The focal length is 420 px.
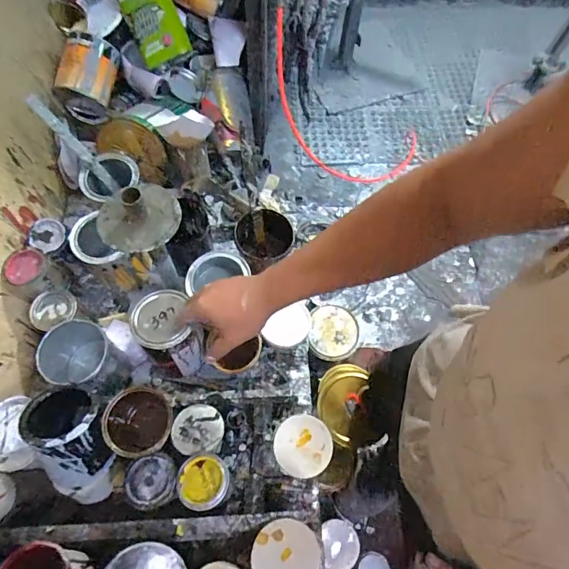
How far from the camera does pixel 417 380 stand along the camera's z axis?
609 mm

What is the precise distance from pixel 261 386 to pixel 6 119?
0.668 metres

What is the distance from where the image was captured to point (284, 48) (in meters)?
0.973

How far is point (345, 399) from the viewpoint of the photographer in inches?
36.78

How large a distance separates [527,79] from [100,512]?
2426mm

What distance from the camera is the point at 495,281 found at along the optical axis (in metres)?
1.553

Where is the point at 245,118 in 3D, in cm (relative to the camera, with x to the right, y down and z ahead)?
(-10.7, -45.4, 113.3)

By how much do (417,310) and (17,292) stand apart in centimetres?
120.2

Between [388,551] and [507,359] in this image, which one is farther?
[388,551]

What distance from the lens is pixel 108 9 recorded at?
3.061ft

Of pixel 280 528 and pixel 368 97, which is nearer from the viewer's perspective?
pixel 280 528

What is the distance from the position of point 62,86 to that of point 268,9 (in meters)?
0.461

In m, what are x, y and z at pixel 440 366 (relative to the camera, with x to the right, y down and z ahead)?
(0.205, 0.108, 0.549)

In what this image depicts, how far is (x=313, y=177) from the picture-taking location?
69.55 inches

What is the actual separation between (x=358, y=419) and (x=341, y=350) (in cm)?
31.3

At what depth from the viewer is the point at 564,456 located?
26.3cm

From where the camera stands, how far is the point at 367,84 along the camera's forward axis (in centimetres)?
199.1

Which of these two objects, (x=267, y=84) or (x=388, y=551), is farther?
(x=388, y=551)

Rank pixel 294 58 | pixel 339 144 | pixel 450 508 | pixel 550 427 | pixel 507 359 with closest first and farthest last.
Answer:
pixel 550 427
pixel 507 359
pixel 450 508
pixel 294 58
pixel 339 144

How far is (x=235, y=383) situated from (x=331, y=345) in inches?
18.87

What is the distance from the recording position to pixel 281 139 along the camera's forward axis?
175.9 cm

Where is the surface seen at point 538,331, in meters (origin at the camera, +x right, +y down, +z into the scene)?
(0.172, 0.031, 0.281)

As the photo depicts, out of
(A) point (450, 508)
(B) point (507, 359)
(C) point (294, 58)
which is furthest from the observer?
(C) point (294, 58)
